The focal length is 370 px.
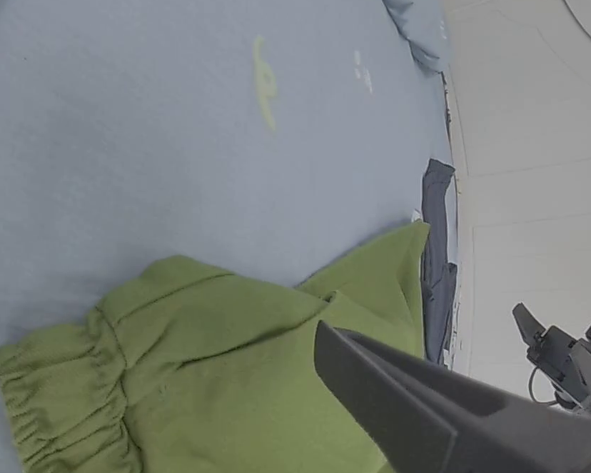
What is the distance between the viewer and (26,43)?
73 mm

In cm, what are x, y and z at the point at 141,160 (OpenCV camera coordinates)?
(-5.0, -2.4, 11.3)

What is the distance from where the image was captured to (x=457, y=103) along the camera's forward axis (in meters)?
1.08

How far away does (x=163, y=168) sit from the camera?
0.12 metres

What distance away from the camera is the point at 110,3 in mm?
99

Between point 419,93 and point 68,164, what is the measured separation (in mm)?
701

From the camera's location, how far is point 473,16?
3.532 ft

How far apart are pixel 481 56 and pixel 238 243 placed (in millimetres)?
1194

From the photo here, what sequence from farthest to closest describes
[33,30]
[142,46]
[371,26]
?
1. [371,26]
2. [142,46]
3. [33,30]

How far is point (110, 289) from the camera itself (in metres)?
0.10

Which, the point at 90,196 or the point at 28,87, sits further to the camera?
the point at 90,196

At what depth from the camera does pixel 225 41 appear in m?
0.16

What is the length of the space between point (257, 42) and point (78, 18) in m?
0.11

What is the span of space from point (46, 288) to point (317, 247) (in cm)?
17.0

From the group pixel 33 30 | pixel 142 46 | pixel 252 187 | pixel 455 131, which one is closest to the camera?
pixel 33 30

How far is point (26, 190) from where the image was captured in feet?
0.25

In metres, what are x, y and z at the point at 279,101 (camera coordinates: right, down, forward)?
(-0.006, -0.073, 0.200)

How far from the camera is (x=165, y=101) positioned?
12.3 centimetres

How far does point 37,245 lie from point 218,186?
82 millimetres

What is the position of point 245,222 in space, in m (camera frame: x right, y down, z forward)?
(-0.022, -0.006, 0.168)

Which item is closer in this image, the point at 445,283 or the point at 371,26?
the point at 371,26

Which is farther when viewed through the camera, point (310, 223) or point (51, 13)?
point (310, 223)

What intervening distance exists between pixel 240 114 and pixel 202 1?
0.06 meters
